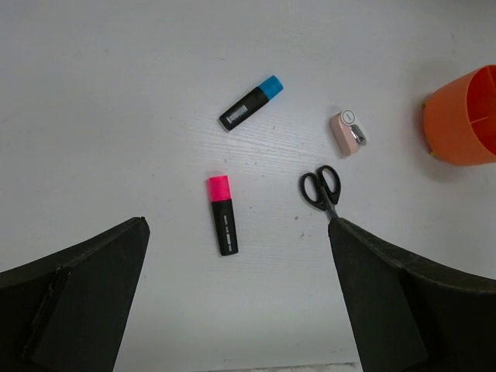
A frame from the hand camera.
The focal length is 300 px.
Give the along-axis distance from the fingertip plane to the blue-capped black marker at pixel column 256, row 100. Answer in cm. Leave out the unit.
28.1
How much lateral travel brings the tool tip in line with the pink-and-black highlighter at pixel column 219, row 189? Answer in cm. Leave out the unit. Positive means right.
-3.3
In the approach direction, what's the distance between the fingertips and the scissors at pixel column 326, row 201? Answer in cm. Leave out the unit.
18.9
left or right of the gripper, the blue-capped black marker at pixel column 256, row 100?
right
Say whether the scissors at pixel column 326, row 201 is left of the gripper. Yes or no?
No.
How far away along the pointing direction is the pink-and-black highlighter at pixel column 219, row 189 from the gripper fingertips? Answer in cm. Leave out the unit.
16.8
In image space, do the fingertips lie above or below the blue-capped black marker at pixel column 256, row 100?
Below.
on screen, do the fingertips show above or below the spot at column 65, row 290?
Above.
